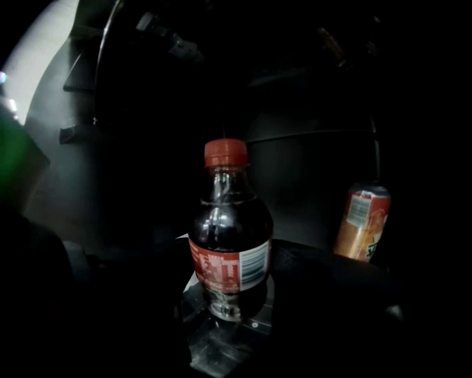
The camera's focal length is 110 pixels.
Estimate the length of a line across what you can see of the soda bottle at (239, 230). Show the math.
Actual size ≈ 5.1 cm
Edge pixels: (192, 226), (272, 233)
Size in the image = √((272 - 192)² + (233 - 226)²) = 80 px
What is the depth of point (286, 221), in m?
0.191
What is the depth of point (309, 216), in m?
0.171
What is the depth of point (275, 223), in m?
0.201
